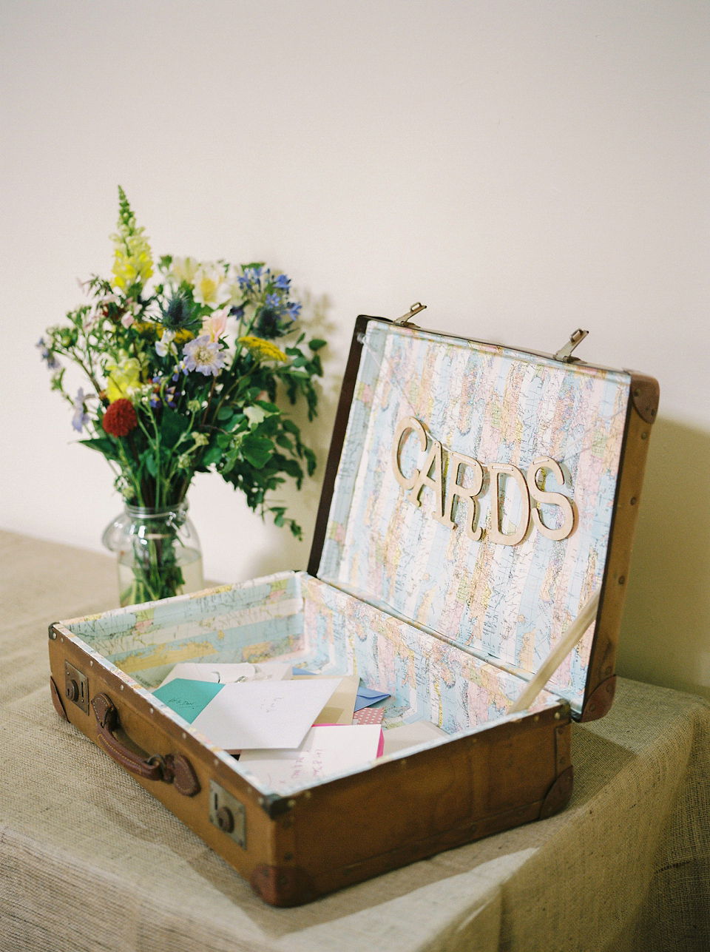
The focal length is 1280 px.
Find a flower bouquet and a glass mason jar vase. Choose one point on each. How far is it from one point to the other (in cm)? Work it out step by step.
Flower bouquet: at (186, 391), depth ≈ 152.4 cm
Glass mason jar vase: at (154, 553), depth ≈ 156.0 cm
Offset in the image plane ≈ 19.9 cm
Depth offset = 156.0 - 152.4 = 3.6 cm
Straight-line distance = √(offset in the image plane² + depth offset²) = √(19.9² + 3.6²) = 20.2 cm
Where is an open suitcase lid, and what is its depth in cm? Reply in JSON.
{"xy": [505, 450], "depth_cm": 130.2}
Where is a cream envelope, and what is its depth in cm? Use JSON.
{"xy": [262, 712], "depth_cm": 127.2}
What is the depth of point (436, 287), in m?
1.50
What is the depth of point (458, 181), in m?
1.45
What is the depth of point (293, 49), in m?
1.56
